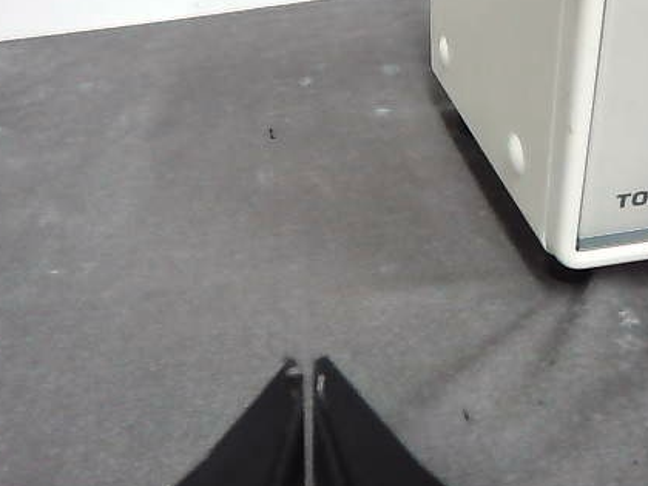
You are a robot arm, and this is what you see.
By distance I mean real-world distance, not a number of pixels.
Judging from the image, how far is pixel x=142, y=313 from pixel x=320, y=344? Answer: Roughly 3.5 inches
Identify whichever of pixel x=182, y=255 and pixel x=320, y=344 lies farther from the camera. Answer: Pixel x=182, y=255
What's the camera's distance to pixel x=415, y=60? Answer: Roughly 21.2 inches
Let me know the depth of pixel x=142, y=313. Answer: Roughly 13.0 inches
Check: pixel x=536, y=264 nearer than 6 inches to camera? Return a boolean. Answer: False
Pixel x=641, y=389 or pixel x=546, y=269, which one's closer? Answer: Pixel x=641, y=389
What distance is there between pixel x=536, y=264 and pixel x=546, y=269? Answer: Roughly 0.2 inches
